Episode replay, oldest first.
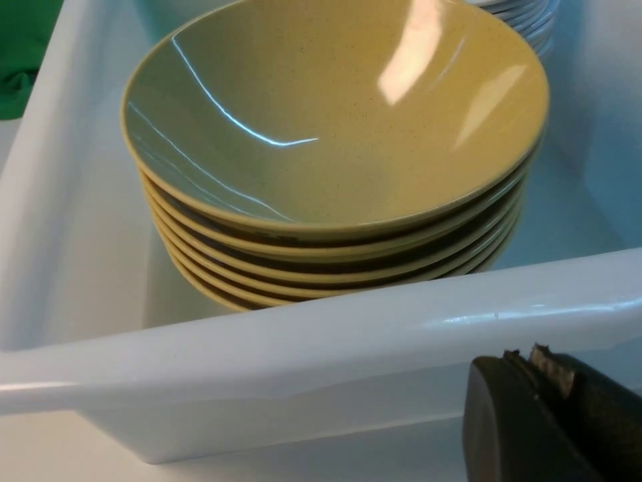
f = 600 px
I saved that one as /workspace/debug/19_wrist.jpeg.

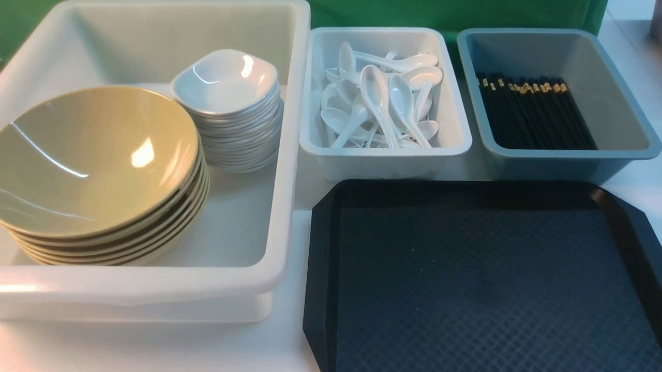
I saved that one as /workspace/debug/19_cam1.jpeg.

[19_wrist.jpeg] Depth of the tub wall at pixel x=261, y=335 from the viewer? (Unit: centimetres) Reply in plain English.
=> The tub wall at pixel x=261, y=335 is at a depth of 22.6 centimeters.
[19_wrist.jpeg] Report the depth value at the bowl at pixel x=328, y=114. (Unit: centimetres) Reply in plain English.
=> Judging by eye, the bowl at pixel x=328, y=114 is 40.6 centimeters from the camera.
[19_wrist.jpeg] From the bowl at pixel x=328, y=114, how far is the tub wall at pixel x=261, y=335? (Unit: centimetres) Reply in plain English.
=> The segment joining the bowl at pixel x=328, y=114 and the tub wall at pixel x=261, y=335 has a length of 21.8 centimeters.
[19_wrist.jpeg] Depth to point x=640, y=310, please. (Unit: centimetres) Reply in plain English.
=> Point x=640, y=310 lies at roughly 21.9 centimeters from the camera.
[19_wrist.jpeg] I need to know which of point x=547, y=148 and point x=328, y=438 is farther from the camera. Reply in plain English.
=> Of the two, point x=547, y=148 and point x=328, y=438, the farther is point x=547, y=148.
